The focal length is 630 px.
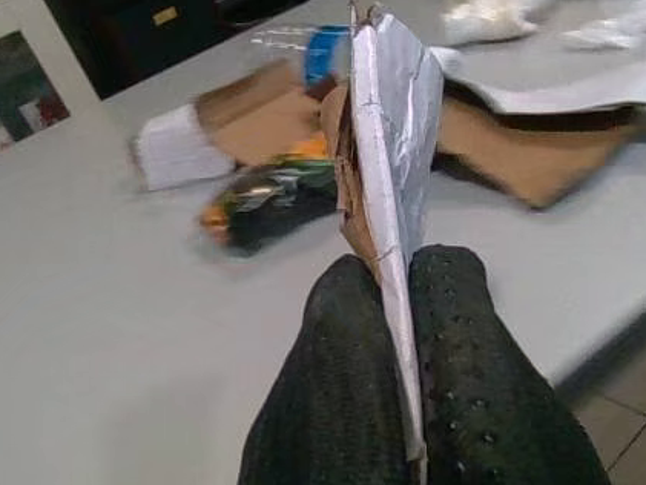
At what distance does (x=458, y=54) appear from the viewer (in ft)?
1.451

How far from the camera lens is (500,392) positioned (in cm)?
6.2

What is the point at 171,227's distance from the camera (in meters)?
0.363

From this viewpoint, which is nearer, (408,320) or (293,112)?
(408,320)

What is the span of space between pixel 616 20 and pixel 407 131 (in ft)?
1.076

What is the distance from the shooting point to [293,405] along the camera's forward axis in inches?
2.58

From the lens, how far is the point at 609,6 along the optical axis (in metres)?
0.424

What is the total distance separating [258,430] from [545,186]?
0.718 feet

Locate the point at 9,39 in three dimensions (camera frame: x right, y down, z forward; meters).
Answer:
(-0.531, -0.345, 1.064)

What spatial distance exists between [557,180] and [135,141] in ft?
0.965

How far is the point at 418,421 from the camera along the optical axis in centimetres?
6.6

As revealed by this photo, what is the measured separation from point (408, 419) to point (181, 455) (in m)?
0.163

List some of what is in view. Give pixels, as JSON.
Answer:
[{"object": "flat silver wrapper scrap", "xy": [390, 132]}]

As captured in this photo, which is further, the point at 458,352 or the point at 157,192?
the point at 157,192

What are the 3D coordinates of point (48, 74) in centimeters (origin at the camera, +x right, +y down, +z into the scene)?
(-48.4, -29.6, 110.4)

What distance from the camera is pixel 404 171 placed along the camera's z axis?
0.103 m

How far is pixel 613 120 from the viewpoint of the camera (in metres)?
0.274
